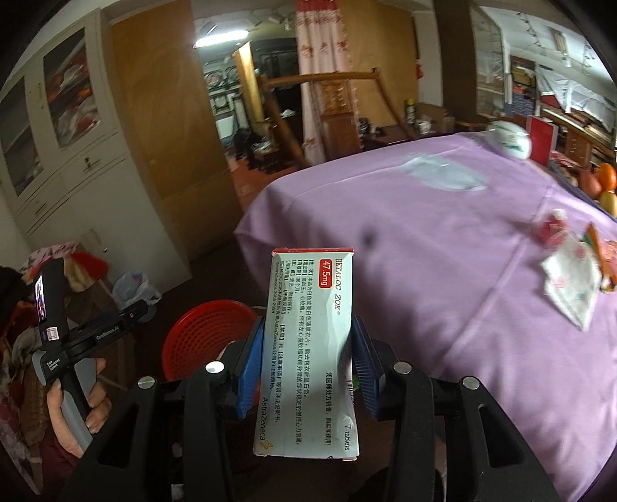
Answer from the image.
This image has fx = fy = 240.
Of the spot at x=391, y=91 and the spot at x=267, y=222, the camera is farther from the spot at x=391, y=91.
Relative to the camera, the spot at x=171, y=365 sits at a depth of 36 cm.
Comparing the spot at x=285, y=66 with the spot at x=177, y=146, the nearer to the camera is the spot at x=177, y=146.
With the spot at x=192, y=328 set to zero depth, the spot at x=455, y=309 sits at -29 cm.
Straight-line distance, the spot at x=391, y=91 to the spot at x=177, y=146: 195 cm.
